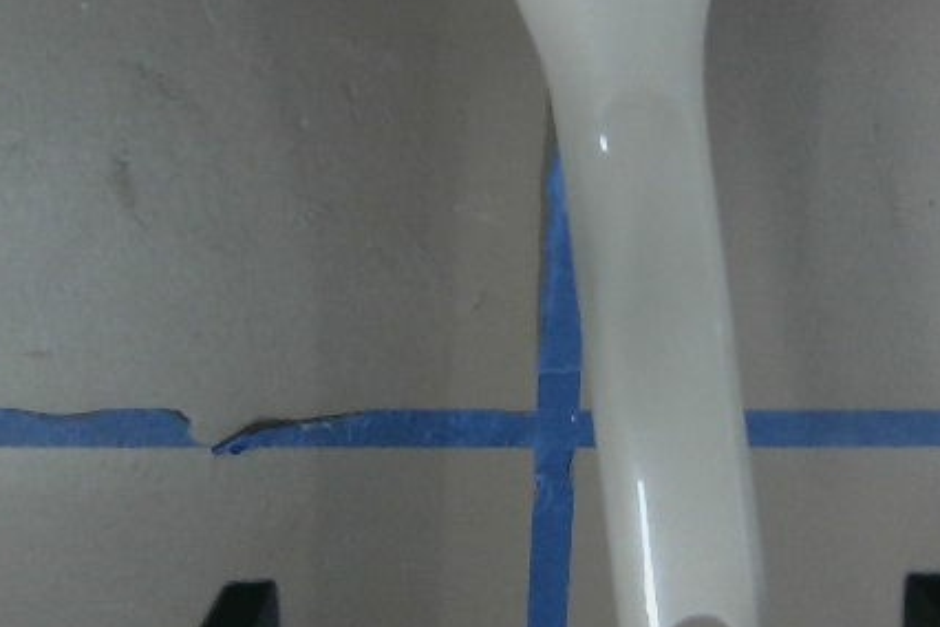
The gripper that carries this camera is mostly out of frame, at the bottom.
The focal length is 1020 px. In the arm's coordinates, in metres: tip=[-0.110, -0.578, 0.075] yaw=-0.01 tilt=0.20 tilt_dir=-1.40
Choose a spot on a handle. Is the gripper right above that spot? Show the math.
Handle: pixel (649, 254)
Going straight down, the gripper lands at: (552, 393)
Error right in the image: about 0.010 m
Error up in the image: about 0.053 m
Image right, in the arm's axes = (cos(yaw), sin(yaw)) = (cos(-0.01), sin(-0.01)) = (1.000, -0.010)
Image up, in the arm's axes = (-sin(yaw), cos(yaw)) = (0.010, 1.000)
Move = error right * image right + error up * image up = 0.010 * (1.000, -0.010) + 0.053 * (0.010, 1.000) = (0.011, 0.053) m
New position = tip + move = (-0.110, -0.578) + (0.011, 0.053) = (-0.099, -0.525) m
Length of the move = sqrt(0.011^2 + 0.053^2) = 0.054 m
Lined up (within 0.02 m)? 0.054 >= 0.02, so no
